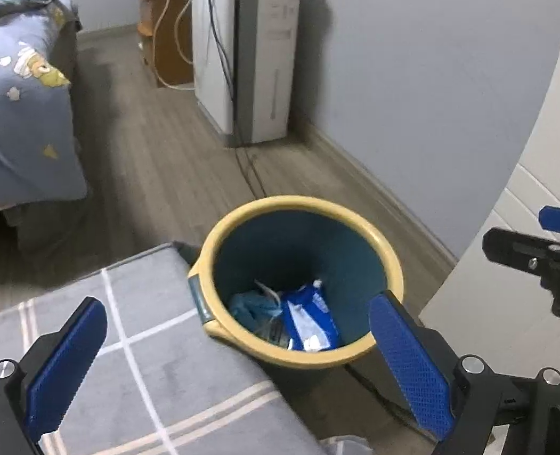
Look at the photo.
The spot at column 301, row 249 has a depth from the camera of 544mm.
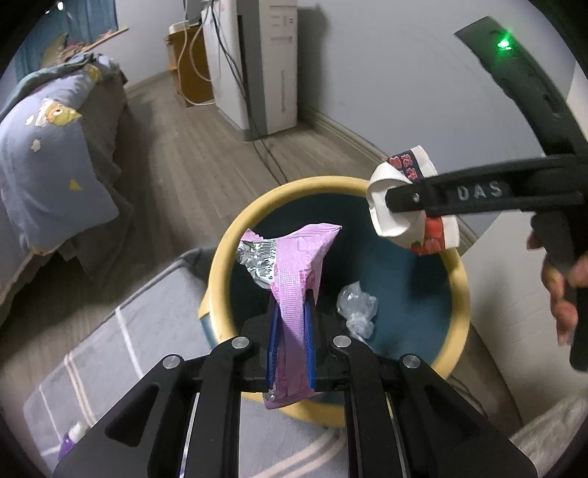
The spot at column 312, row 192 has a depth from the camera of 259mm.
